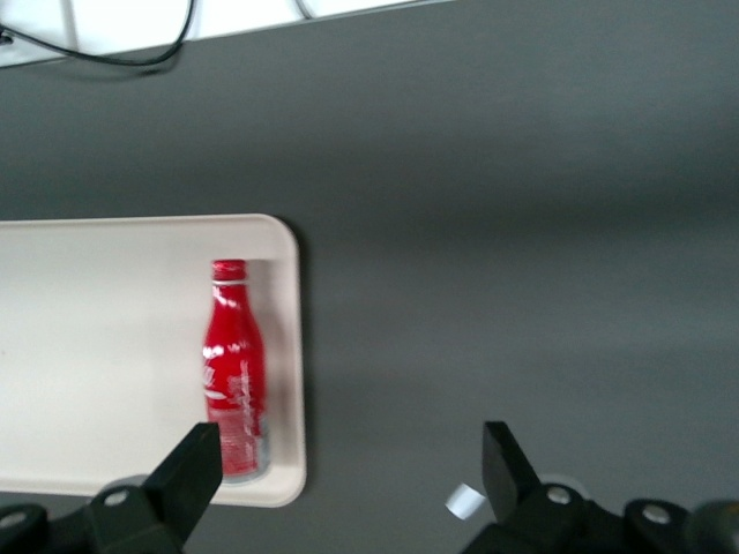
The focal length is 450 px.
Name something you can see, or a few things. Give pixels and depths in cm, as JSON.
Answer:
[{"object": "coke bottle", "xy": [233, 369], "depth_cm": 38.0}, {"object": "cream tray", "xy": [105, 347], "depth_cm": 43.2}]

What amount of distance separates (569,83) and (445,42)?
0.364ft

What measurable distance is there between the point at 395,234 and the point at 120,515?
1.057 feet

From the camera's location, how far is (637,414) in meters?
0.376

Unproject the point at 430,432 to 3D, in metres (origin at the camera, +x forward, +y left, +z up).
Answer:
(0.400, -0.050, -0.139)

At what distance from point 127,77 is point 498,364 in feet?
1.419

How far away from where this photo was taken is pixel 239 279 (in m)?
0.388

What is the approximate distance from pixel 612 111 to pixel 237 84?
0.328 meters

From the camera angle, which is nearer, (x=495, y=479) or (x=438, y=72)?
(x=495, y=479)

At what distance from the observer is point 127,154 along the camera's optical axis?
1.374ft

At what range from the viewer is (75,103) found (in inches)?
16.62

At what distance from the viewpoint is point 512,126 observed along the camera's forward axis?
0.377m

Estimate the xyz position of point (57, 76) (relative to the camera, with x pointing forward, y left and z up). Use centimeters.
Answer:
(42.3, 30.5, 19.3)

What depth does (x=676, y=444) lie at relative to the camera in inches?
14.68

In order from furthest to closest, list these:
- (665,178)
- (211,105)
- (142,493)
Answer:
1. (211,105)
2. (665,178)
3. (142,493)

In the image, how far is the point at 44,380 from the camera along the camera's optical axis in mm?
441

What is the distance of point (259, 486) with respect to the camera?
1.367ft

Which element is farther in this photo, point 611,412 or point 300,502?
point 300,502
